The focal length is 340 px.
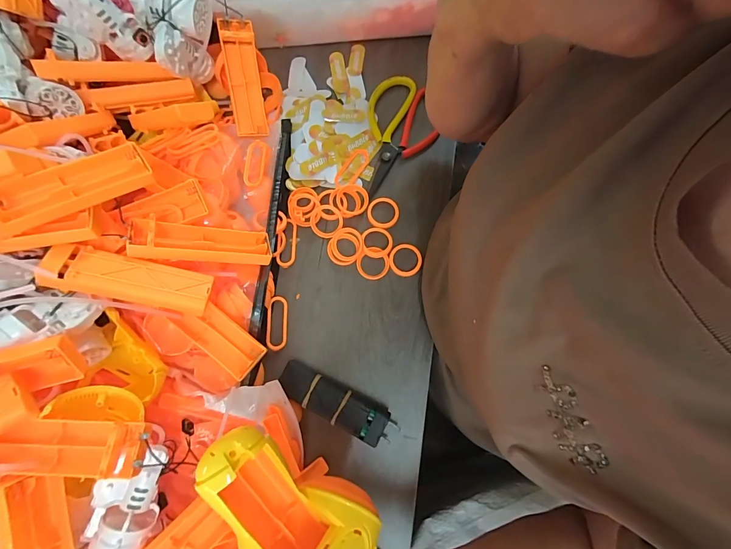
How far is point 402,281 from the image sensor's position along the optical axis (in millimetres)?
363

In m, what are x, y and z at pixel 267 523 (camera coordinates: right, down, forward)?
(-0.058, 0.148, 0.203)

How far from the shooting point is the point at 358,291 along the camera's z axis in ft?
1.183

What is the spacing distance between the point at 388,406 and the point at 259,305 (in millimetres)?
160

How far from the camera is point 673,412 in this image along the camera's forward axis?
13.8cm

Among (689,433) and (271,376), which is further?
(271,376)

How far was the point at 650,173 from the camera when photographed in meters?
0.155

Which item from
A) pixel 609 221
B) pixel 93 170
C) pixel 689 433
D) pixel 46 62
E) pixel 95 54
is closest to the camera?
pixel 689 433

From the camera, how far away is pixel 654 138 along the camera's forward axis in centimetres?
15.2

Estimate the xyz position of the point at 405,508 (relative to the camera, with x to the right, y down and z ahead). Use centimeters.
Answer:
(3.9, 22.4, 32.5)

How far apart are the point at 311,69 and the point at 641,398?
453mm

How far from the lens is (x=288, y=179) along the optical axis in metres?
0.383

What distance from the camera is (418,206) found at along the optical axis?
388mm

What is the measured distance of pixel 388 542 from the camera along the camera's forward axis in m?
0.314

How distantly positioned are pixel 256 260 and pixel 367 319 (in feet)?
0.410

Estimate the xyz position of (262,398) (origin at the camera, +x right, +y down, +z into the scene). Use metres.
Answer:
(-0.091, 0.110, 0.300)

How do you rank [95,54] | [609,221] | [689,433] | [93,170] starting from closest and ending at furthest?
1. [689,433]
2. [609,221]
3. [93,170]
4. [95,54]

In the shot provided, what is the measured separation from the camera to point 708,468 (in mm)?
130

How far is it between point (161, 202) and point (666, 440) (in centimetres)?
36.6

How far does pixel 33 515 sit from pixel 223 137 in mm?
337

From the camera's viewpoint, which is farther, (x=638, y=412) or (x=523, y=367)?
(x=523, y=367)

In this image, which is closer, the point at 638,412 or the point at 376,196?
the point at 638,412

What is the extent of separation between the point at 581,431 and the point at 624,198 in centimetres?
12.1
